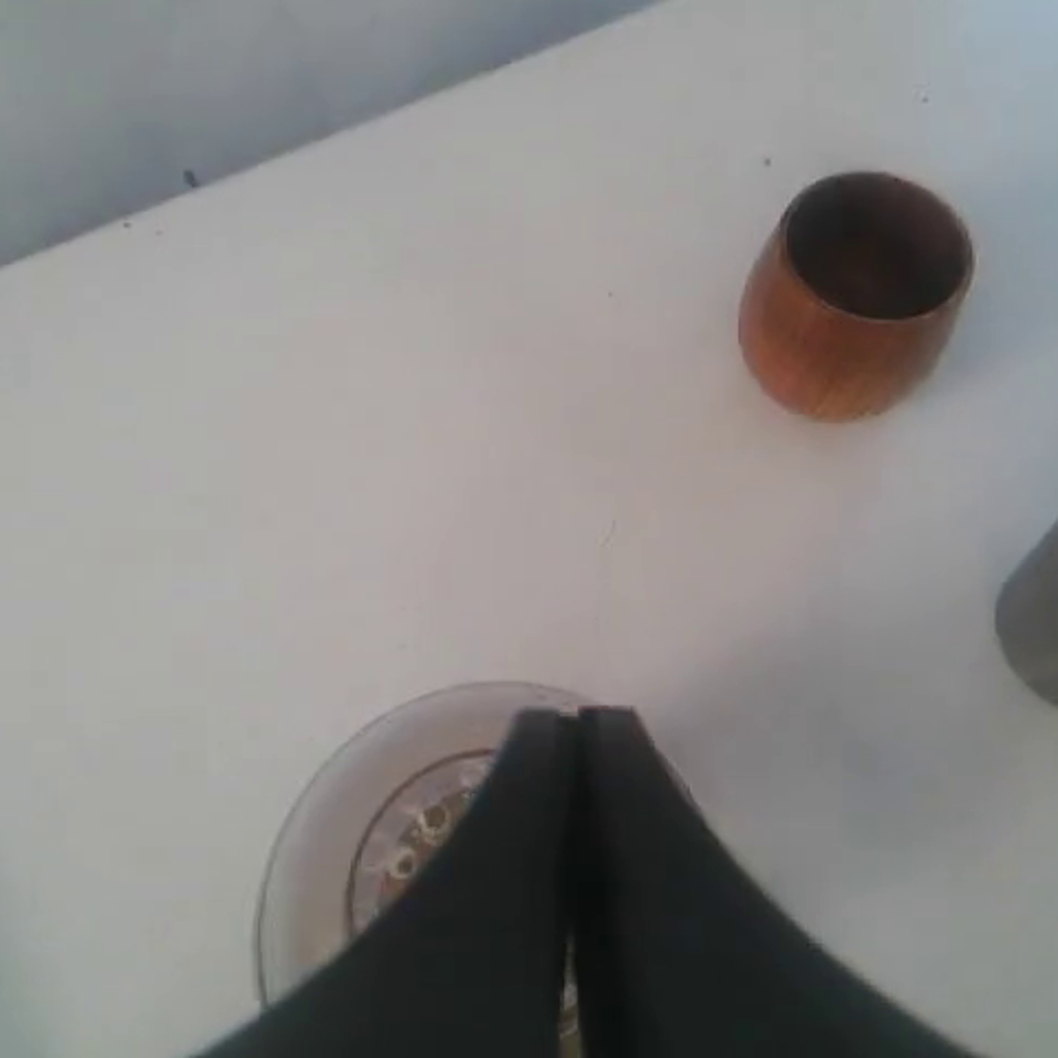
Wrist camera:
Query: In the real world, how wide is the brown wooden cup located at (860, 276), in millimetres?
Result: 70
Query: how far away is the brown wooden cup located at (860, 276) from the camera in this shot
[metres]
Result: 0.41
